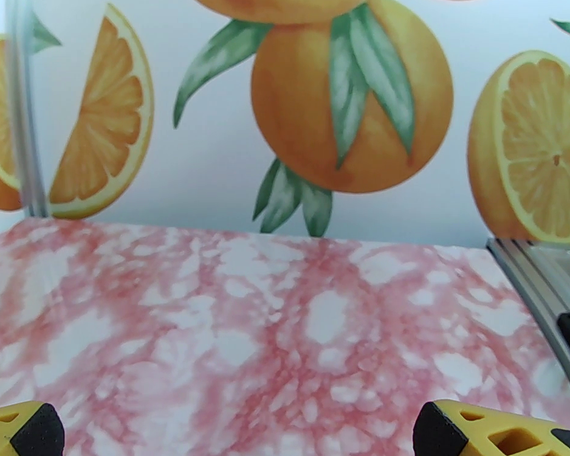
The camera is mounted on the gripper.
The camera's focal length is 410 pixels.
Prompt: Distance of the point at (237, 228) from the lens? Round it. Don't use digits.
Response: Fifty-nine centimetres.

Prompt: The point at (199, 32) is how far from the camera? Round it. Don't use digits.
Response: Forty-nine centimetres.

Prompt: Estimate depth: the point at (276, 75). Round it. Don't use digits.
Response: Fifty-one centimetres.

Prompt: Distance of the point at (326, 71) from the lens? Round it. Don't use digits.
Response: Fifty centimetres.

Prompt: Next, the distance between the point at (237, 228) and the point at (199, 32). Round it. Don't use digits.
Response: Twenty-eight centimetres.

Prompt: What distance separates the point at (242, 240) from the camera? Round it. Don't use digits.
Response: Fifty-one centimetres.

